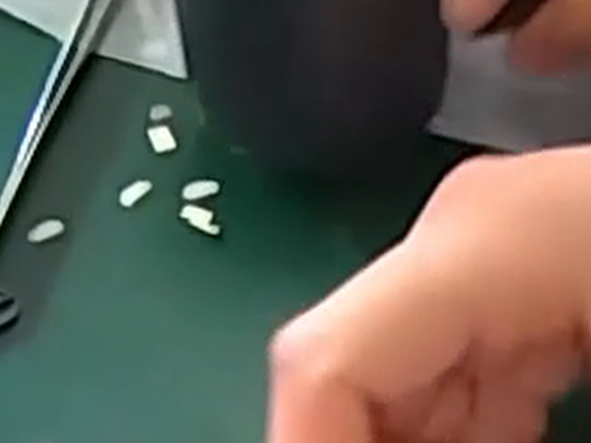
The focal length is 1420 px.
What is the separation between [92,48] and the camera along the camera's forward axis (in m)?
0.331

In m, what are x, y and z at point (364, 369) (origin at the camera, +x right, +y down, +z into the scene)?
(0.010, 0.022, 0.211)

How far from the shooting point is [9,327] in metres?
0.291

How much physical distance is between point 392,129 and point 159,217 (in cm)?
5.5

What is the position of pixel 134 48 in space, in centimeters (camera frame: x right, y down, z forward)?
(-3.8, -4.1, 33.3)

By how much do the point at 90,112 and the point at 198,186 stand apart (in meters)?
0.032

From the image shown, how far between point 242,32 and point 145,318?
0.221 feet

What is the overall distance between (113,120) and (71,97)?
12 millimetres

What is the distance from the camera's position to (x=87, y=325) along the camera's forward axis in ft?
0.965

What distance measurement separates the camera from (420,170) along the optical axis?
0.316m

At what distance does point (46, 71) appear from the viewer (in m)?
0.327

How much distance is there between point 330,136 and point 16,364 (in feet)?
0.282

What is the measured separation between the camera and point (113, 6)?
1.107ft

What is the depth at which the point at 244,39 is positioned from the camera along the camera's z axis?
1.028ft

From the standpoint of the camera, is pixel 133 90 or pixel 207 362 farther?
pixel 133 90

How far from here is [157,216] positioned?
31.0 centimetres

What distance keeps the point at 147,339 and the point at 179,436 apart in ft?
0.075

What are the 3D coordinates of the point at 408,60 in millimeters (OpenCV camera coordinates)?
(25, -36, 317)

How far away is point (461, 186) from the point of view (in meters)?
0.231
